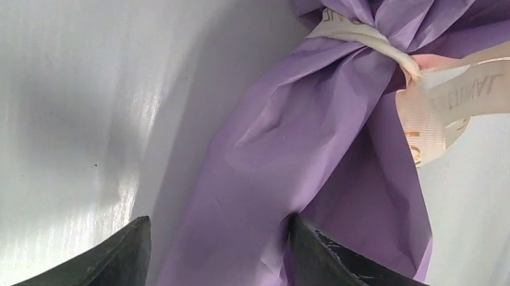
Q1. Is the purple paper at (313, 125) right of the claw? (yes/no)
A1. yes

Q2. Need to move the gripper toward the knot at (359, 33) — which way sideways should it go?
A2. right

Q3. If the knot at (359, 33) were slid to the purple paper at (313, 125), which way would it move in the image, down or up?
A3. down

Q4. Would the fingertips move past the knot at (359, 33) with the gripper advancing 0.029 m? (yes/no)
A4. no

